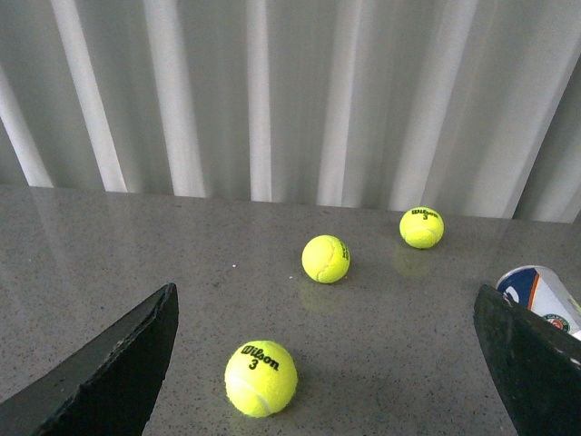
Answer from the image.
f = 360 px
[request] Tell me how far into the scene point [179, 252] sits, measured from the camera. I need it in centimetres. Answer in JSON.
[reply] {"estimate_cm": 56}
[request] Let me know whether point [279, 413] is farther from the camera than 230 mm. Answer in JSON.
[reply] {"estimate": true}
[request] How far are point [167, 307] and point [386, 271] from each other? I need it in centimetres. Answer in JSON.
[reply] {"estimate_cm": 50}
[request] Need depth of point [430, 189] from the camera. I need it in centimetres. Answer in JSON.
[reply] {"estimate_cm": 69}
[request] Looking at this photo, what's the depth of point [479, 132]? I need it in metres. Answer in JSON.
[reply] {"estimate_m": 0.64}
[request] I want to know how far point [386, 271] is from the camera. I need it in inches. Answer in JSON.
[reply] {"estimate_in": 22}
